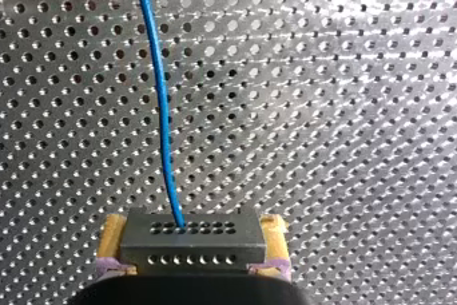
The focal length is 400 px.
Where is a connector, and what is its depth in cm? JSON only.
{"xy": [191, 234], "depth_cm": 11.7}
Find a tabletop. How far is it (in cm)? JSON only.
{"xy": [357, 134], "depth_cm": 38.6}
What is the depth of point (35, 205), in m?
0.405
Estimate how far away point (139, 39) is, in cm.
34.9
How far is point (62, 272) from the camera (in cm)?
43.6
